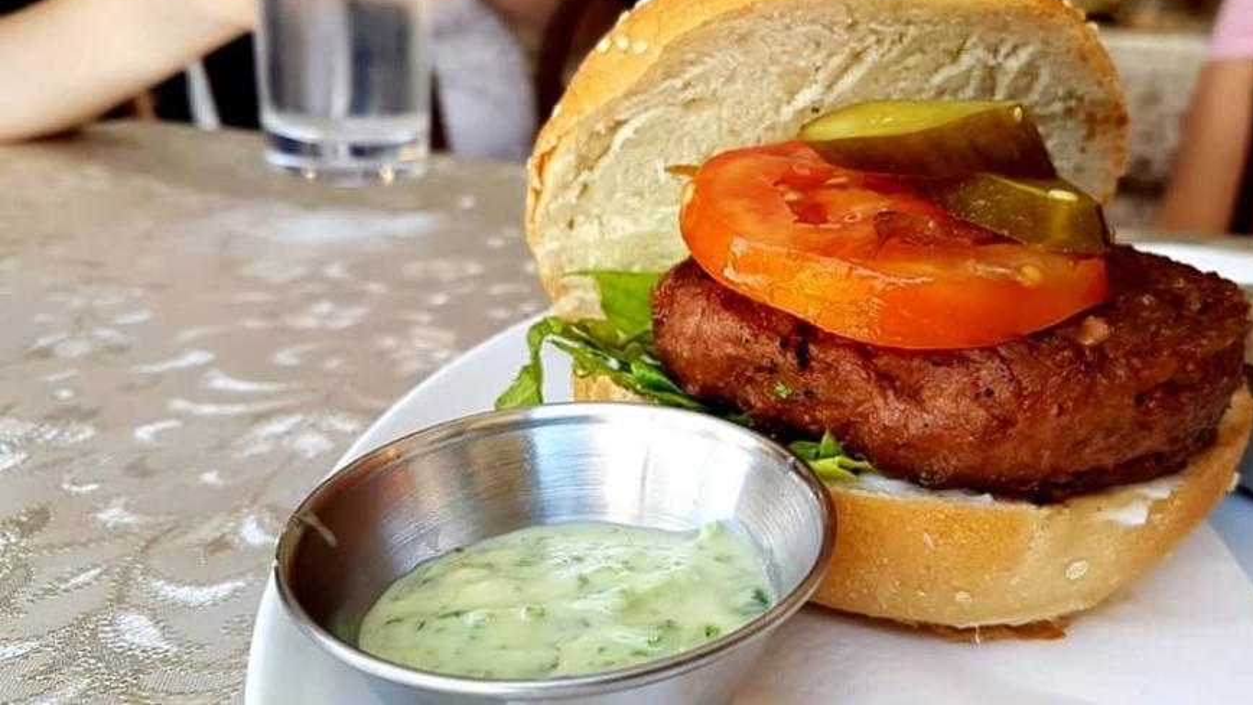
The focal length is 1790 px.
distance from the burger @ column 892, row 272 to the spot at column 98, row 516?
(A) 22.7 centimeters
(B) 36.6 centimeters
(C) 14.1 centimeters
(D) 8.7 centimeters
C
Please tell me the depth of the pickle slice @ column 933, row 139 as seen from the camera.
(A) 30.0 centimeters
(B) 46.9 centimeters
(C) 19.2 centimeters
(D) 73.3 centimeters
A
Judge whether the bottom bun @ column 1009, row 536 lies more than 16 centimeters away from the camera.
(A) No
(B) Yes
B
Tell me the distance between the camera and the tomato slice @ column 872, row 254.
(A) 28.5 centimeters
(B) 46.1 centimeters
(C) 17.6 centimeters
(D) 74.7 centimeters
A
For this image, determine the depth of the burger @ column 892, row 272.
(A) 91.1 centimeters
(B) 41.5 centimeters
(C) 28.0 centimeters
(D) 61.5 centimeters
C
